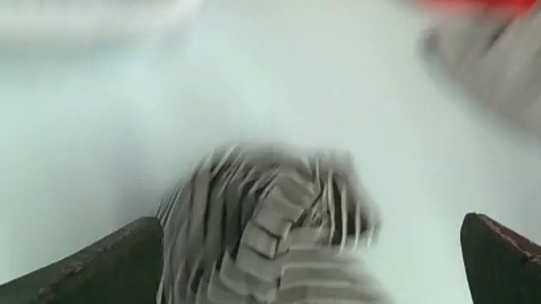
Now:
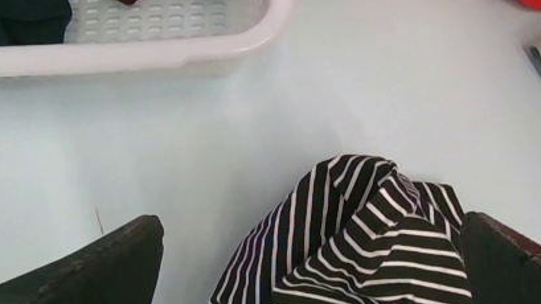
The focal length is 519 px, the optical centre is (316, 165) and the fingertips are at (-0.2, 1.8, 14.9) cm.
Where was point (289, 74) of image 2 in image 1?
[196, 54]
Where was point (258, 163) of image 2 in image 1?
[161, 142]
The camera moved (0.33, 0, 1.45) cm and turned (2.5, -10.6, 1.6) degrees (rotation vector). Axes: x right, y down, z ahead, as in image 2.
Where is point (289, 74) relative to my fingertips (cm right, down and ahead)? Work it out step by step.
Same point in image 1: (196, 54)
Lens distortion: small
Corrected for the turn = (196, 54) rotated by (-2.5, 10.6, -1.6) degrees = (292, 82)
Shift in y = 82 − 74 = 8 px, too small to triangulate
Depth ≈ 39.2 cm
Right of the camera = (x − centre x) × depth ÷ focal length = (289 − 316) × 39.2 ÷ 519 = -2.0 cm
Down from the camera = (y − centre y) × depth ÷ focal length = (74 − 165) × 39.2 ÷ 519 = -6.9 cm
From the fingertips = (right, down, depth) − fingertips = (-2.0, -6.9, 39.2) − (-0.2, 1.8, 14.9) = (-1.8, -8.7, 24.3) cm
Between the fingers? no
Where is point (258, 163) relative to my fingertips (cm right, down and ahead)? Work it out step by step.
Same point in image 1: (161, 142)
Lens distortion: small
Corrected for the turn = (161, 142) rotated by (-2.5, 10.6, -1.6) degrees = (261, 168)
Shift in y = 168 − 163 = 5 px, too small to triangulate
Depth ≈ 37.0 cm
Right of the camera = (x − centre x) × depth ÷ focal length = (258 − 316) × 37.0 ÷ 519 = -4.1 cm
Down from the camera = (y − centre y) × depth ÷ focal length = (163 − 165) × 37.0 ÷ 519 = -0.1 cm
From the fingertips = (right, down, depth) − fingertips = (-4.1, -0.1, 37.0) − (-0.2, 1.8, 14.9) = (-3.9, -1.9, 22.1) cm
Between the fingers? no
